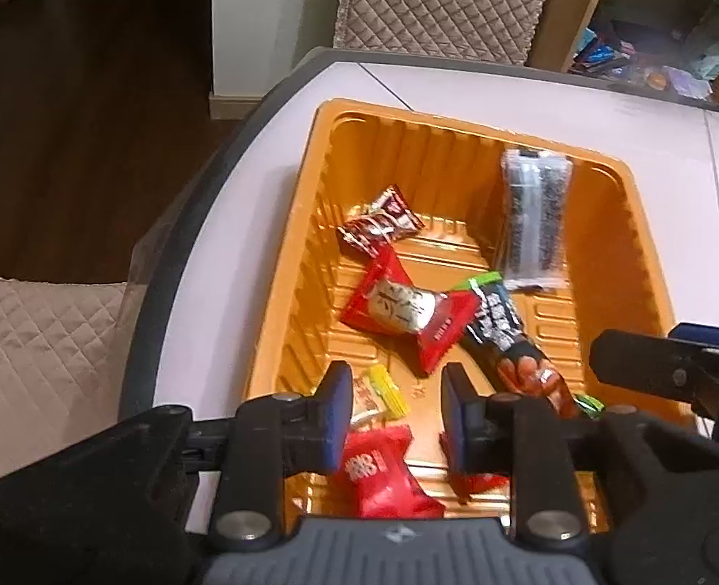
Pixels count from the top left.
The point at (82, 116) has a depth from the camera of 1409 millimetres.
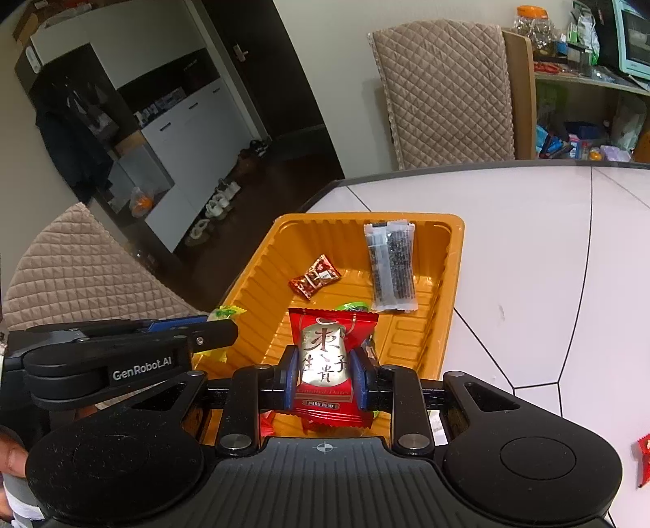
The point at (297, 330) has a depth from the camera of 147 millimetres.
